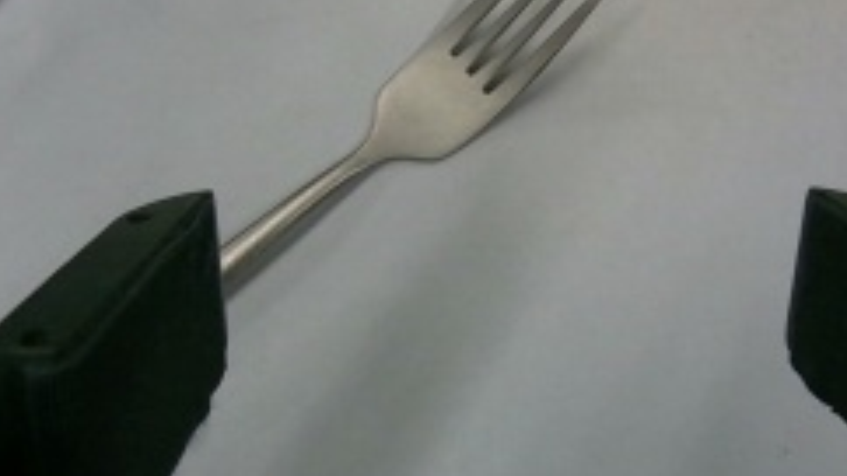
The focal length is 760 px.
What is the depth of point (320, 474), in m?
0.158
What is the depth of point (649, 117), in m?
0.178
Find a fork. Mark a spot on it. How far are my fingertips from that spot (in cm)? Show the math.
Where the fingertips would meet: at (512, 230), depth ~ 11.4 cm
Fork: at (467, 75), depth ~ 17.7 cm
Ahead = object depth - fingertip depth = 17.7 - 11.4 = 6.3 cm
Right of the fingertips ~ -0.5 cm
Down from the fingertips ~ -3.2 cm
Distance = sqrt(ahead**2 + right**2 + down**2) = sqrt(6.3**2 + (-0.5)**2 + (-3.2)**2) = 7.1 cm
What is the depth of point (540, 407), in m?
0.163
